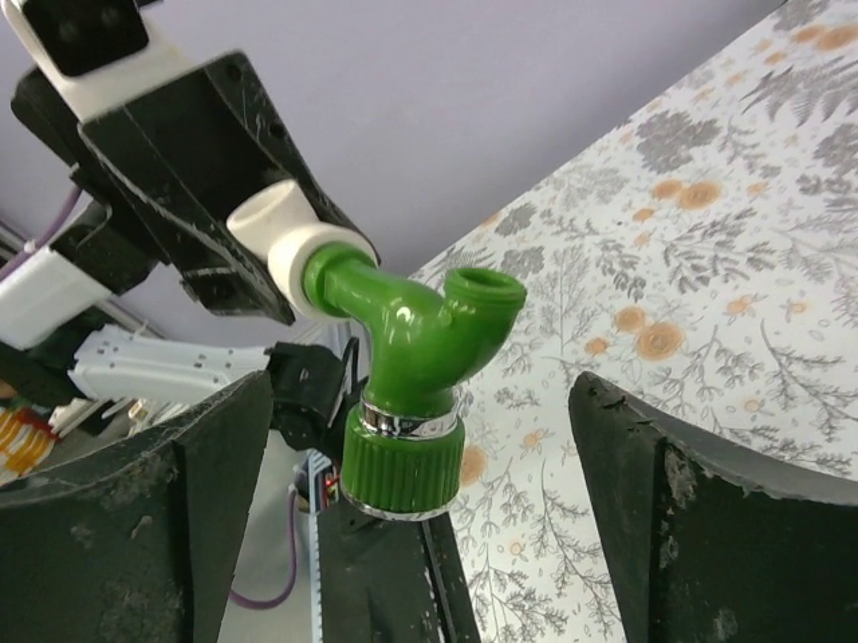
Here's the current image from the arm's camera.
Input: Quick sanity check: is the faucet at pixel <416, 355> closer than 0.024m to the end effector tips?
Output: yes
